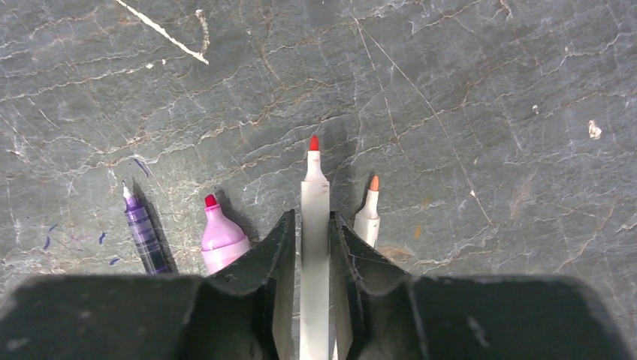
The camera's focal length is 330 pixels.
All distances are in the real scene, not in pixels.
The Euclidean distance from the spot at pixel [466, 118] to the spot at pixel [374, 220] measures 0.070 m.
Relative to the camera, the spot at pixel [598, 200] sits at a depth of 0.173 m.
From the viewpoint of this photo, the spot at pixel [361, 226] is 0.164 m away.
The distance separating the spot at pixel [598, 200] and the spot at pixel [578, 103] is roughly 0.054 m.
In this image, the depth of the spot at pixel [466, 118] is roughly 0.164 m.
